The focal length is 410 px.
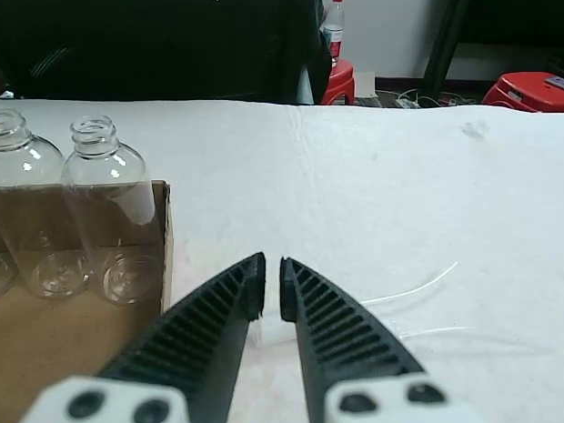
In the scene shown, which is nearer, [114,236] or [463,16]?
[114,236]

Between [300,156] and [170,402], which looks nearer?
[170,402]

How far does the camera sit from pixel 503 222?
338mm

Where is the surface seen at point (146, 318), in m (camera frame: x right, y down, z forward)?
(-0.080, 0.063, 0.245)

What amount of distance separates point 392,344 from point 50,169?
0.183m

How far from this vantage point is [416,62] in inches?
79.62

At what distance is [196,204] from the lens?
1.079ft

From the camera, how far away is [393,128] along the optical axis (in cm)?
44.6

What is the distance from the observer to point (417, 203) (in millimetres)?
349

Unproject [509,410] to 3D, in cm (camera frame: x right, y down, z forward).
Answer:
(12.1, 10.6, 21.7)

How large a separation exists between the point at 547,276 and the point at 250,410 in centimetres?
23.0

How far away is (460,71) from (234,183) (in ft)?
6.700

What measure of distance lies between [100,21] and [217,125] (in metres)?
0.230

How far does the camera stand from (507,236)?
325 mm

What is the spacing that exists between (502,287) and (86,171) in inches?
10.63

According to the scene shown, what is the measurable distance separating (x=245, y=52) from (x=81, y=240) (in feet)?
1.380

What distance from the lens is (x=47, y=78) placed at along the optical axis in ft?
1.843

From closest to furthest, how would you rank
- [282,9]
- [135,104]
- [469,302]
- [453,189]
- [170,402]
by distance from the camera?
[170,402]
[469,302]
[453,189]
[135,104]
[282,9]

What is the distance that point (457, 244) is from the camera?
0.314 meters

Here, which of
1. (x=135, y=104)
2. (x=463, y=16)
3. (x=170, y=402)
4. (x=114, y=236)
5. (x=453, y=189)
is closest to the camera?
(x=170, y=402)

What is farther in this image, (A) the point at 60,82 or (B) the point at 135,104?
(A) the point at 60,82

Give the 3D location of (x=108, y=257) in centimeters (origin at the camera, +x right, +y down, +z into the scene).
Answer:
(-10.3, 2.8, 24.8)

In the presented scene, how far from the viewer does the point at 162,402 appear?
0.070m
